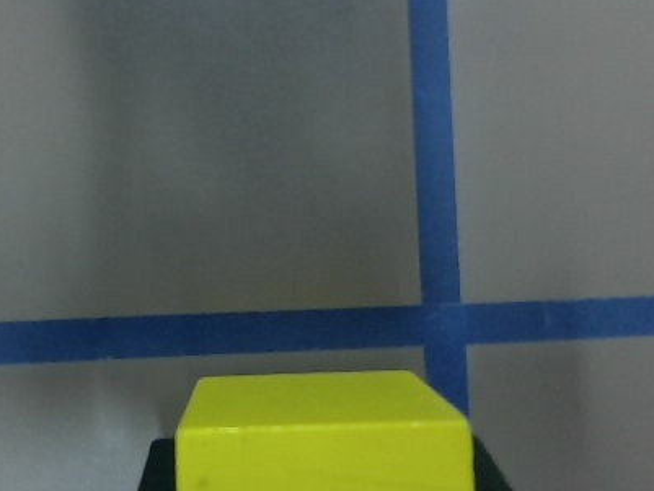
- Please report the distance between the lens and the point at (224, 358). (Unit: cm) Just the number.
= 18.0
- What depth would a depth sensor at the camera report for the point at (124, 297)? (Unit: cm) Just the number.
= 17.7
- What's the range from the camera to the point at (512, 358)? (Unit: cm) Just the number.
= 19.0
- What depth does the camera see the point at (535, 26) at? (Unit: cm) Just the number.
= 19.1
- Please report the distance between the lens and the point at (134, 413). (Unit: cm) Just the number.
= 17.7
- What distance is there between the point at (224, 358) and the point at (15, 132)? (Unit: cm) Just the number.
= 7.3
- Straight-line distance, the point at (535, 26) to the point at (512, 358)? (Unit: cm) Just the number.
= 8.2
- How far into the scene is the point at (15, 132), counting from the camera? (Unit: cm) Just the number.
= 17.3
